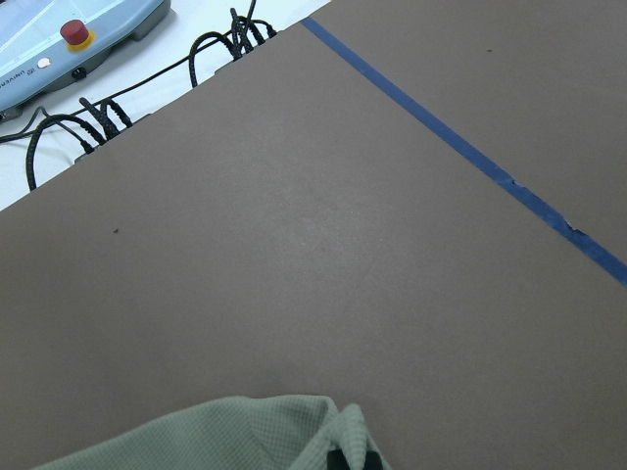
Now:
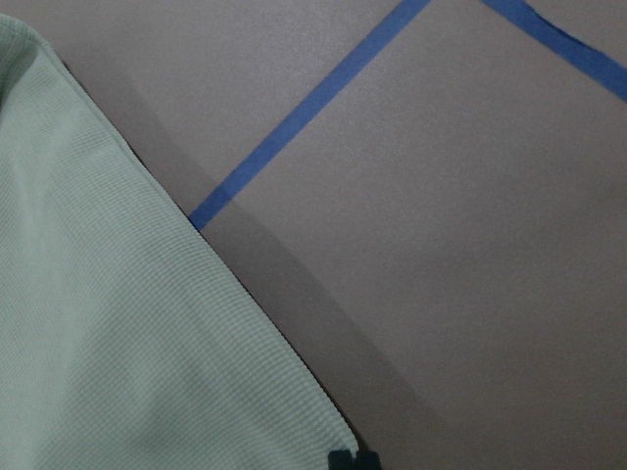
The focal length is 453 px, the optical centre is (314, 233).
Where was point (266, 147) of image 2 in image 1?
out of view
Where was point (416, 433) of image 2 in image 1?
out of view
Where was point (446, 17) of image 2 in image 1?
out of view
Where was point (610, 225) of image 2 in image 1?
out of view
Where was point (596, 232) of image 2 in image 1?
out of view
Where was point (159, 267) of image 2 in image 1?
out of view
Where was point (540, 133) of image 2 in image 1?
out of view
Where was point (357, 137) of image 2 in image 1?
out of view
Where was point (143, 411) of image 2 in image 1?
out of view
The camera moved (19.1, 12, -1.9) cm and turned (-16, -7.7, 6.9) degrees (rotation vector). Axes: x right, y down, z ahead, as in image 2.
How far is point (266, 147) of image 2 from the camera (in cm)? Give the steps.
In image 1: out of view, so can't triangulate
Depth ≈ 20.8 cm
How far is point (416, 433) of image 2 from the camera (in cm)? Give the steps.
In image 1: out of view, so can't triangulate
Depth ≈ 16.5 cm
